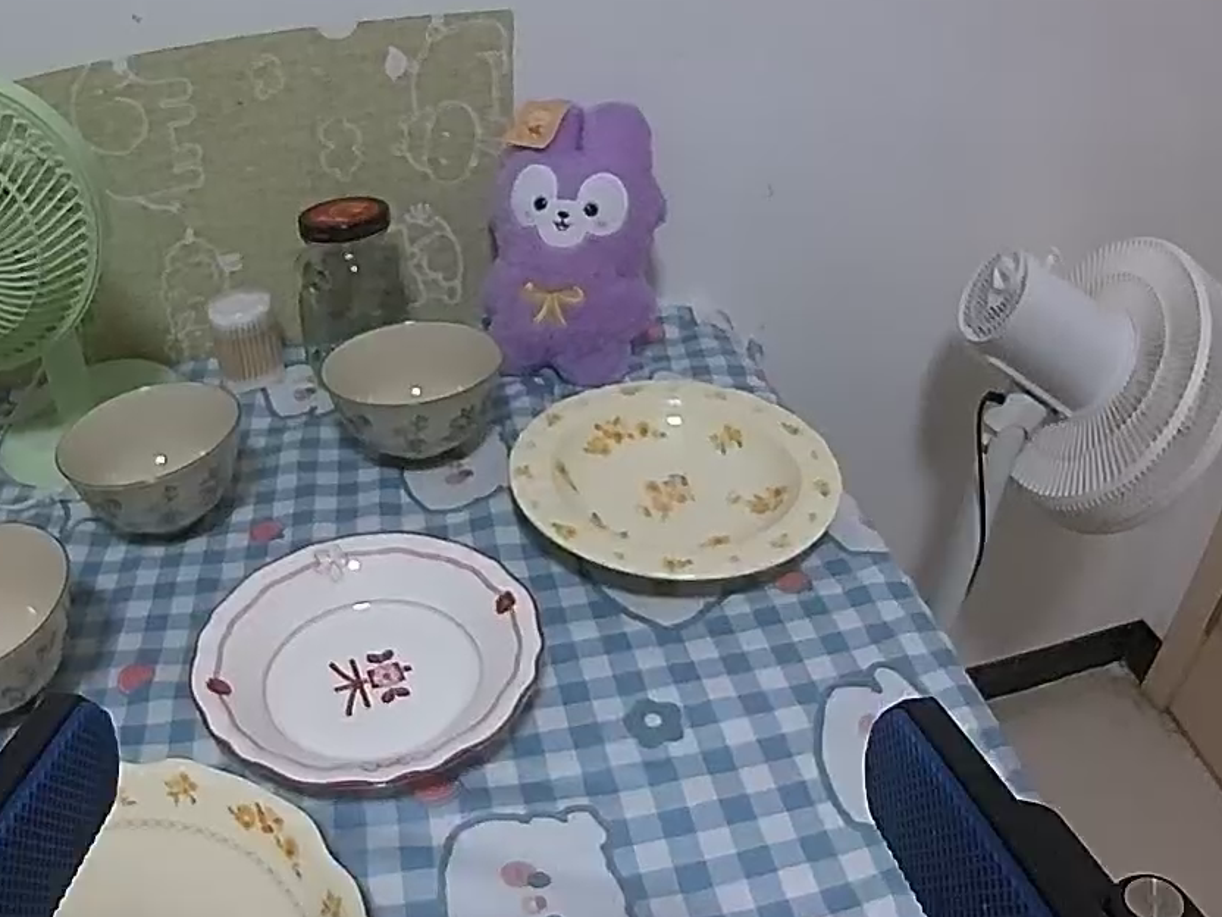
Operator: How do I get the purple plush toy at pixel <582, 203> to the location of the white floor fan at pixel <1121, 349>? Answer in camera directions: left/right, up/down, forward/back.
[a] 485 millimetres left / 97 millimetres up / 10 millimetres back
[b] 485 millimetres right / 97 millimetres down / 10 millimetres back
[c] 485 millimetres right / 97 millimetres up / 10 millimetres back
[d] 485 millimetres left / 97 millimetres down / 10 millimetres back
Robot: b
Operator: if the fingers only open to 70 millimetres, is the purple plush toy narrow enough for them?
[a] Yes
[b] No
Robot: b
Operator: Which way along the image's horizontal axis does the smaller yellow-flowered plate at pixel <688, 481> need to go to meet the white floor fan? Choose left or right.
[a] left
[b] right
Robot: b
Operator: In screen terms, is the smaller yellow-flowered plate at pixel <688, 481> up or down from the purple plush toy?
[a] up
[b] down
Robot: b
